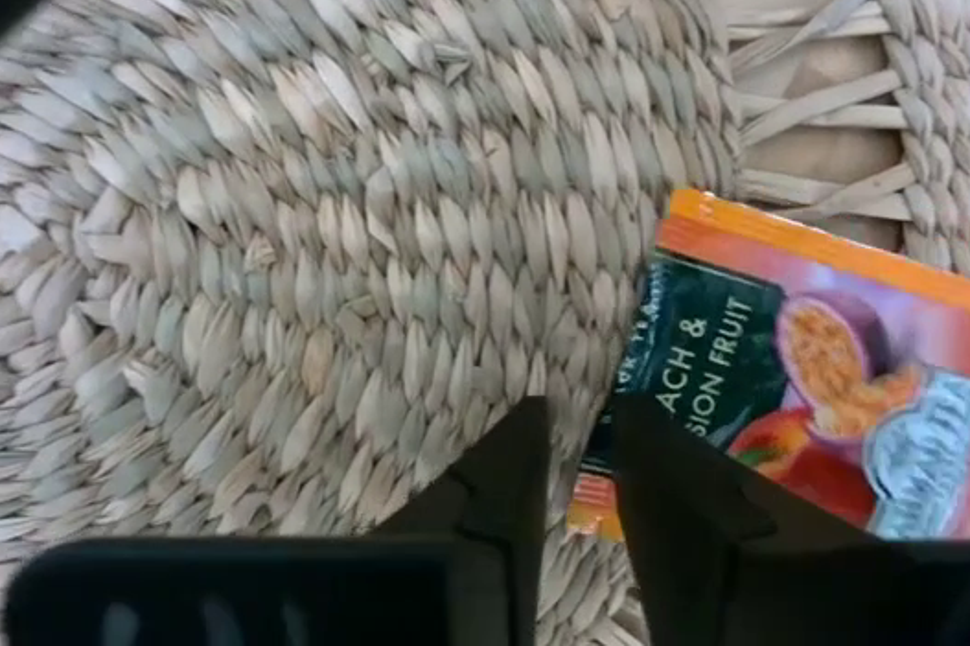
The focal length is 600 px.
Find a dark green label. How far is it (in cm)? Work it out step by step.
Location: (700, 361)
Endpoints: (631, 329), (786, 378)
Size in pixels = √((786 − 631)² + (378 − 329)²) = 163 px
Real size ≈ 2.6 cm
Depth = focal length × real size / size in pixels = 600 × 2.6 / 163 = 9.6 cm
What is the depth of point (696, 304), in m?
0.094
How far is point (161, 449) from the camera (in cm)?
8.6
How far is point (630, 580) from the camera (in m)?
0.101
